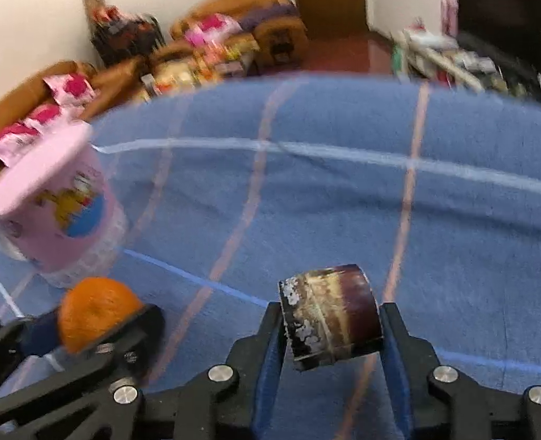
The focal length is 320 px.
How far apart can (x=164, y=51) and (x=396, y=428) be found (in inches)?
133.15

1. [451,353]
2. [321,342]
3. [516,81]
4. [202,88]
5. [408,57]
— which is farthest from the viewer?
[408,57]

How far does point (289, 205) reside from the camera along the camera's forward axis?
184 mm

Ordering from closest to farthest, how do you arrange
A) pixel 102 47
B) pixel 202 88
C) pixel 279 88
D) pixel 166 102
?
pixel 279 88, pixel 202 88, pixel 166 102, pixel 102 47

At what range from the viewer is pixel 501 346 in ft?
0.36

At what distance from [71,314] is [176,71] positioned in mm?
2011

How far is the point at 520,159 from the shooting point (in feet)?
0.41

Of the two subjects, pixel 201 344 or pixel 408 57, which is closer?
pixel 201 344

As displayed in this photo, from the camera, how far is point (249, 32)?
278.3 centimetres

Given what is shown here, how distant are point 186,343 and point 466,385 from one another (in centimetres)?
12.9

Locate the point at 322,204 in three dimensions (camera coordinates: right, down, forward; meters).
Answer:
(0.028, -0.009, 0.174)

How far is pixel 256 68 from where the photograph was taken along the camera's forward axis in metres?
2.02

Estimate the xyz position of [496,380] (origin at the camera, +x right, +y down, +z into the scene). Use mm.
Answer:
(93, 69, 100)

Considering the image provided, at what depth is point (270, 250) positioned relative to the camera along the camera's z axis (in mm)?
176

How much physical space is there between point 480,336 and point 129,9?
4.54 m

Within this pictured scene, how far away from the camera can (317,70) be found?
8.918ft

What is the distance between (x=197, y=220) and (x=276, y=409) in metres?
0.13

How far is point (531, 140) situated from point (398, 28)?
3.39 meters

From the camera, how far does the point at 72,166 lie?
0.17m

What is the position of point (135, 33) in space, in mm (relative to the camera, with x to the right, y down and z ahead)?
(-1626, -2074, 3009)

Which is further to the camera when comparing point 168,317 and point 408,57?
point 408,57

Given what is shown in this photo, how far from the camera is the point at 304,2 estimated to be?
331.5cm

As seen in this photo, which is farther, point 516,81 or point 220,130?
point 516,81
